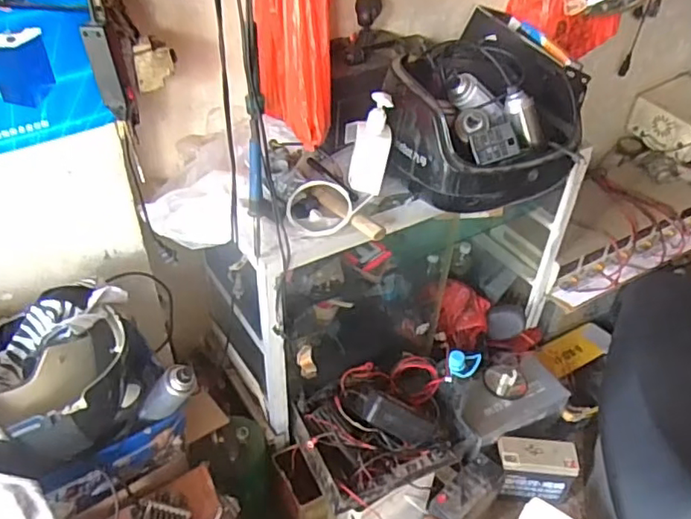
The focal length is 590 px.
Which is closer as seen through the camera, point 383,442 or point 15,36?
point 15,36

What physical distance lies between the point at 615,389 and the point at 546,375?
25.0 centimetres

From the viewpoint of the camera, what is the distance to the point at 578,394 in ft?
5.167

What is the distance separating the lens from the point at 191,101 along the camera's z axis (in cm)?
106.6

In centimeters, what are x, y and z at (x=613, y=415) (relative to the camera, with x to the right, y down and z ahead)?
(54.7, 31.9, 120.5)

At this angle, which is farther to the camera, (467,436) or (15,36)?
(467,436)

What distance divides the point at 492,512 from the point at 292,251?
34.51 inches

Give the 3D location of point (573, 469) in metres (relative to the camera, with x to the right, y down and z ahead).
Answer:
(0.518, 0.476, 1.338)

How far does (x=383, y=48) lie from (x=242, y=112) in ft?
1.507

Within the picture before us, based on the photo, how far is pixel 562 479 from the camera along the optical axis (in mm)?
1352

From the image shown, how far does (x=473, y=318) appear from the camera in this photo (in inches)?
58.14

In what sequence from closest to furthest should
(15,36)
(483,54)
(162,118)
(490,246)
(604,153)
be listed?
(15,36)
(162,118)
(483,54)
(490,246)
(604,153)

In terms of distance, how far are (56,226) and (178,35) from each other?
1.218 ft

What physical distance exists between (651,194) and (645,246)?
0.551 feet

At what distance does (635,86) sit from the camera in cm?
180.0

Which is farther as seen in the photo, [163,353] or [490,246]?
[490,246]

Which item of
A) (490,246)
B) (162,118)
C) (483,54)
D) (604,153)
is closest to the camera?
(162,118)

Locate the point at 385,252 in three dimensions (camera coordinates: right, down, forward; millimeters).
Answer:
(82, -14, 1218)

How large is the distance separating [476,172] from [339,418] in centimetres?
54.7

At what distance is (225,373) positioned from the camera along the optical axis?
1.341 m

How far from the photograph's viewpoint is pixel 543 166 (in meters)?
1.025

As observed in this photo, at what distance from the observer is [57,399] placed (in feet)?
2.496

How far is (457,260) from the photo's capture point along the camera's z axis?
5.564ft
